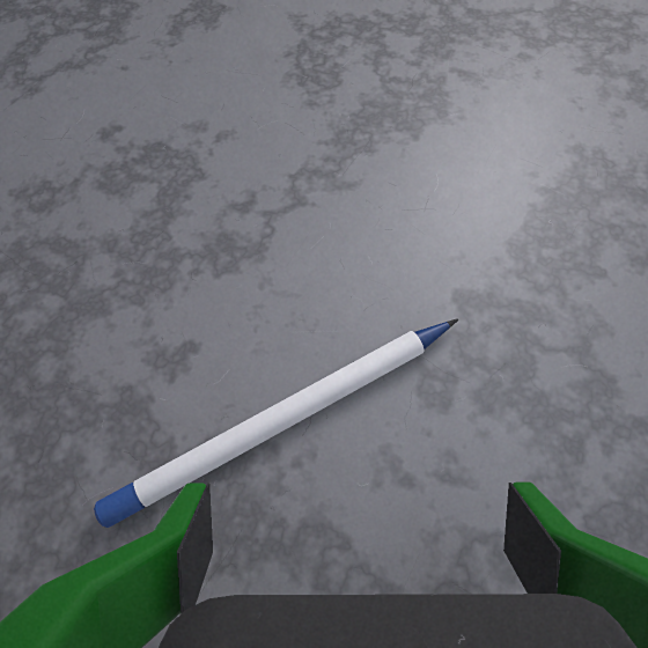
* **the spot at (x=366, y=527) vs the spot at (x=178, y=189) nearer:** the spot at (x=366, y=527)
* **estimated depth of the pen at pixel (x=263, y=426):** 170 mm
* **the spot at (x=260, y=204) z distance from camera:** 224 mm
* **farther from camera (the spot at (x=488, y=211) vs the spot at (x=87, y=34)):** the spot at (x=87, y=34)
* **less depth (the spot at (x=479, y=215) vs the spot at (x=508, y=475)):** the spot at (x=508, y=475)
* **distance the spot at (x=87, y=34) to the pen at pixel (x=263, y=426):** 251 mm
